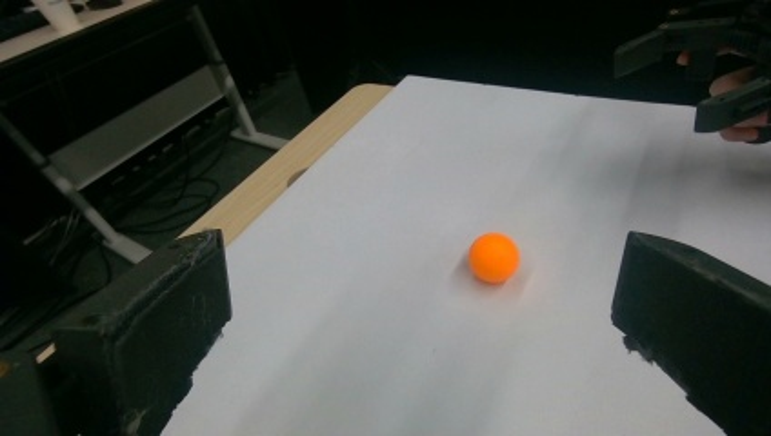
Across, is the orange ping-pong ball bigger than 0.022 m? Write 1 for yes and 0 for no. 1
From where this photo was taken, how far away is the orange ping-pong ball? Depth: 0.307 m.
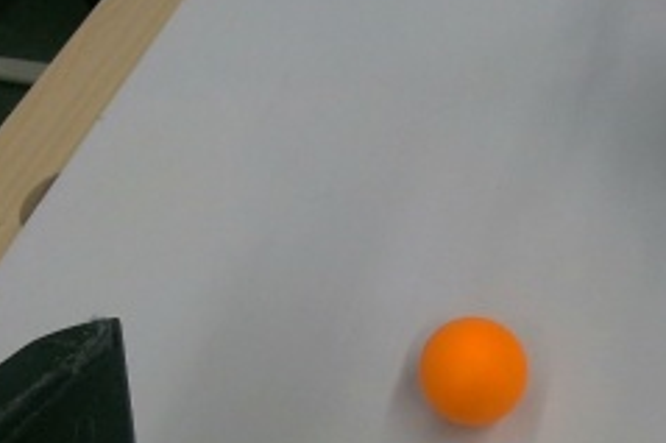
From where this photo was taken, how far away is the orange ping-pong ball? Depth: 0.213 m.
